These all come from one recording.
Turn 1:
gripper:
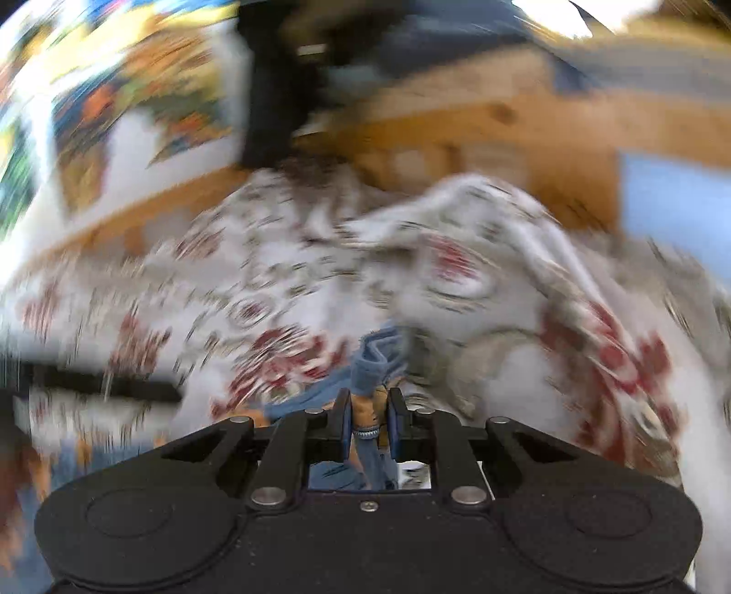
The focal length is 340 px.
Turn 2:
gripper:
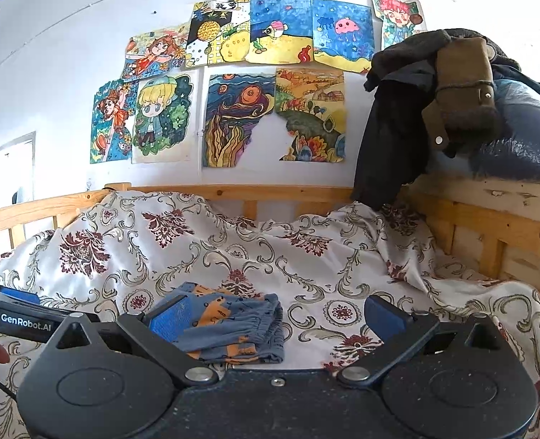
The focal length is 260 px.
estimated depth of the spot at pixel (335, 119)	93.2 centimeters.
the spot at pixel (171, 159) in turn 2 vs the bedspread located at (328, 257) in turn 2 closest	The bedspread located at (328, 257) in turn 2.
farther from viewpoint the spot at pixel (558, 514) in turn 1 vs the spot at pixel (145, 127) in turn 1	The spot at pixel (145, 127) in turn 1.
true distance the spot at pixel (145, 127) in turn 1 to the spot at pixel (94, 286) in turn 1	47.5 centimeters.
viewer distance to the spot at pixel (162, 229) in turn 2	66.0 centimeters.
